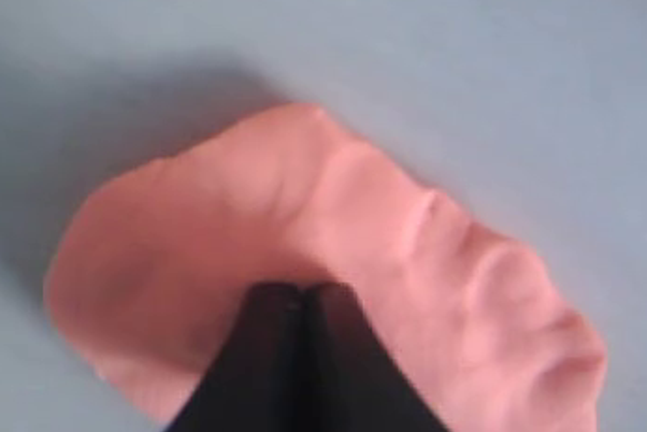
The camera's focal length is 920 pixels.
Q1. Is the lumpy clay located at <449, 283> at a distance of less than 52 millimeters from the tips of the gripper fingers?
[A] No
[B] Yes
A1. [B]

